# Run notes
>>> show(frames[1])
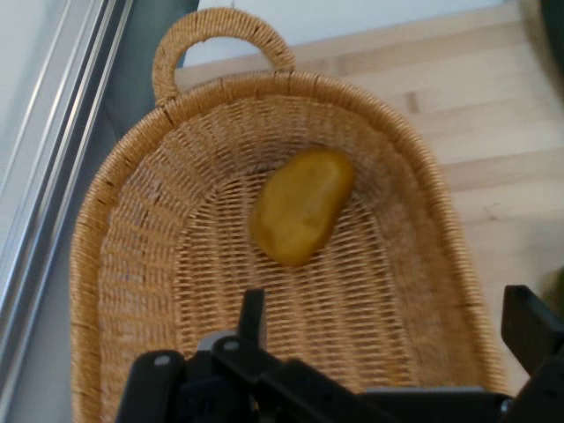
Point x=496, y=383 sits 29.2 cm from the camera.
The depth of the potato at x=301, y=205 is 37.0 cm.
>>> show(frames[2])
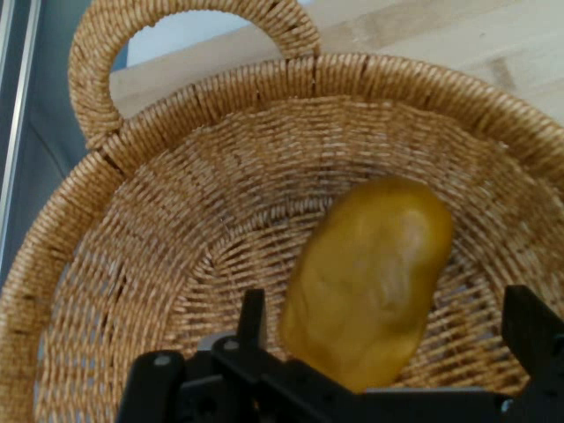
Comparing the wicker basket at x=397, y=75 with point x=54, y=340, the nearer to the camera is the wicker basket at x=397, y=75.
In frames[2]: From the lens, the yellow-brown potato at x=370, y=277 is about 20.8 cm away.
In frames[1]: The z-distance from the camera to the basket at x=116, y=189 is 40.6 cm.
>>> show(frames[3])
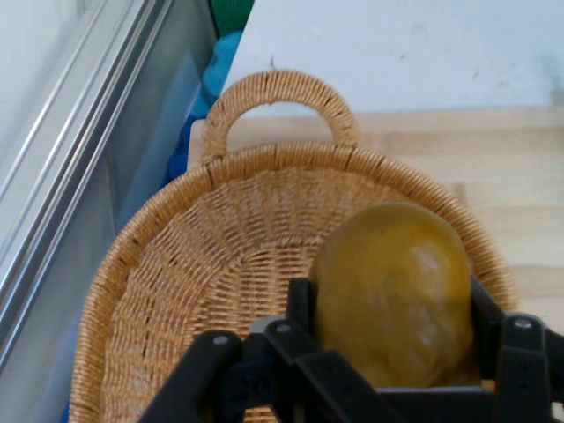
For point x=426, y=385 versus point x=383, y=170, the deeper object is point x=383, y=170.
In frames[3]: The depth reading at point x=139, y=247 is 36.1 cm.
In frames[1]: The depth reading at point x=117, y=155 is 40.0 cm.
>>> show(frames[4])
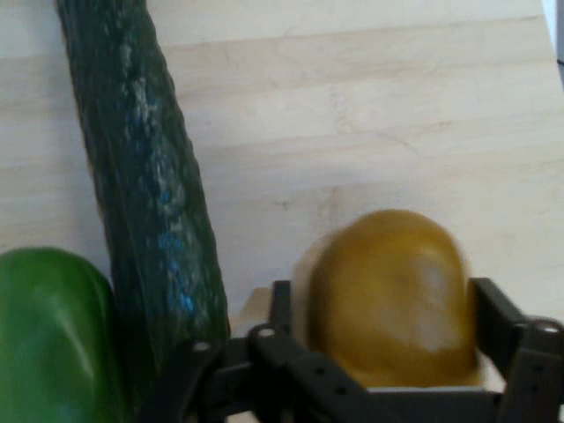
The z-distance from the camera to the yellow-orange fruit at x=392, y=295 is 15.6 cm.
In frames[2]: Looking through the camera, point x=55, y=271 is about 24.0 cm away.
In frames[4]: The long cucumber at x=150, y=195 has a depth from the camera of 19.1 cm.
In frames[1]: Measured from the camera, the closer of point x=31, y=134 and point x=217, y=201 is point x=217, y=201.
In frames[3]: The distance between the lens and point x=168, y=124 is 88.7 cm.
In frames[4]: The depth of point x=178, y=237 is 18.8 cm.
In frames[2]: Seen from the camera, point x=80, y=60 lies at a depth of 21.1 cm.
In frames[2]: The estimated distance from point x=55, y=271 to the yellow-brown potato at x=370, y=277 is 13.9 cm.
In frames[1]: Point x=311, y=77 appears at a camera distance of 38.3 cm.
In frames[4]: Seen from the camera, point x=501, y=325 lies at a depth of 15.0 cm.
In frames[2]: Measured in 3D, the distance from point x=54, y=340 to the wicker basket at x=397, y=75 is 18.9 cm.
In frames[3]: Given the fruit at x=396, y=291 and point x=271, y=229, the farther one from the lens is point x=271, y=229.
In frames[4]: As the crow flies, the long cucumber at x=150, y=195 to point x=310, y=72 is 10.0 cm.
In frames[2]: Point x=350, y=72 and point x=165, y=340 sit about 16.1 cm from each other.
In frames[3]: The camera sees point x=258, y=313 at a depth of 38.9 cm.
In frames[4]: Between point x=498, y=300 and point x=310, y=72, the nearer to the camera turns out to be point x=498, y=300.
